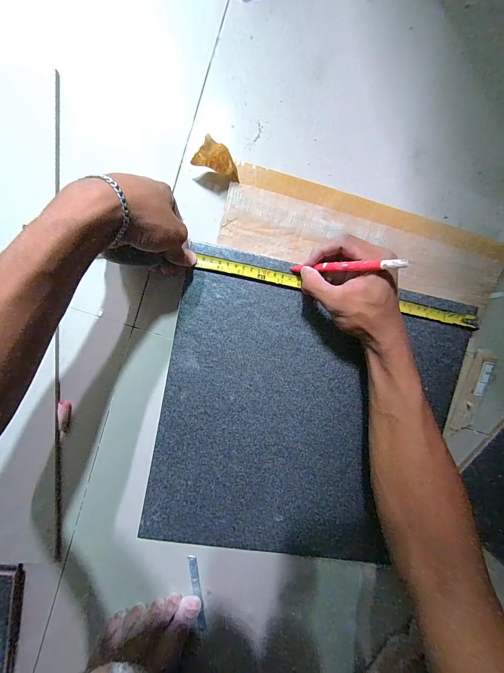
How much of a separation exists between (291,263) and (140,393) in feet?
0.852

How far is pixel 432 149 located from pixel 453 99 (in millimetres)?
65

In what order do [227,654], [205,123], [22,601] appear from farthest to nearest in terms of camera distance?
[227,654] > [22,601] > [205,123]

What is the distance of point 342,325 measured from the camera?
30.5 cm

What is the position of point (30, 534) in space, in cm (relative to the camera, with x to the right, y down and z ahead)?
(-29.5, 26.3, 36.8)

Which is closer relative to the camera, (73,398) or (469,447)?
(73,398)

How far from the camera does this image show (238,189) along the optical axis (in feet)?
1.100

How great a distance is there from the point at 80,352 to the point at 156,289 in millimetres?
127

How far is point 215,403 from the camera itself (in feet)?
1.185

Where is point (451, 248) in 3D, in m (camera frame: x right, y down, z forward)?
(0.265, -0.117, 0.367)

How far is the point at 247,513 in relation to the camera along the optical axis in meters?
0.381

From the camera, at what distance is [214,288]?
34.5 cm

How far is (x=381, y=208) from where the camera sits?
348 millimetres

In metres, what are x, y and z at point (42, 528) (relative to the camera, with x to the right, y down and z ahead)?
(-0.279, 0.255, 0.368)

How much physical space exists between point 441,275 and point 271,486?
372mm

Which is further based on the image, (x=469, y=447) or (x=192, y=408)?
(x=469, y=447)

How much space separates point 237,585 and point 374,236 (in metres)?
0.536

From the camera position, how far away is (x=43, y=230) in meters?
0.194

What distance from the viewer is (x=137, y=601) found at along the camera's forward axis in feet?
1.288

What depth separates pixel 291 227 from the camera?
1.141ft

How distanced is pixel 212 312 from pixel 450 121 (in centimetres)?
39.5

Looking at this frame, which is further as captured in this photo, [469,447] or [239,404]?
[469,447]

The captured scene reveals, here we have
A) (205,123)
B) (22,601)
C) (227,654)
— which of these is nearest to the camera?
(205,123)
